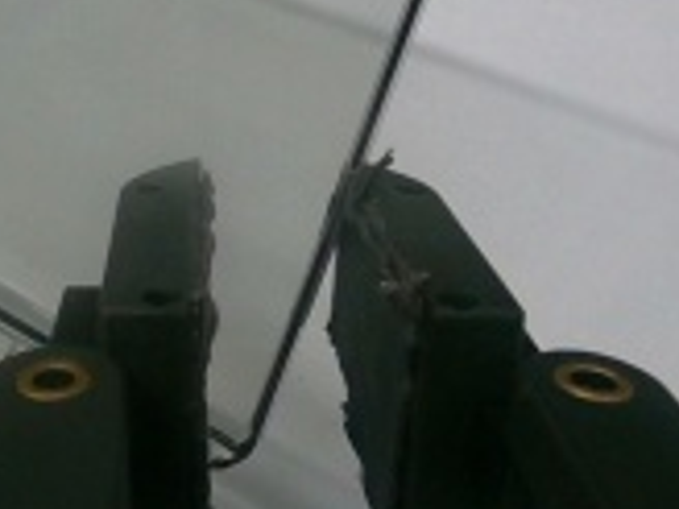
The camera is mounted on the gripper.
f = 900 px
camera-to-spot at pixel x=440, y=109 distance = 21.8 centimeters
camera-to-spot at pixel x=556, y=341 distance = 18.0 centimeters
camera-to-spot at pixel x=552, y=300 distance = 18.6 centimeters
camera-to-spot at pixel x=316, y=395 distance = 16.8 centimeters
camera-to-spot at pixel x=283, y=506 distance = 15.4 centimeters
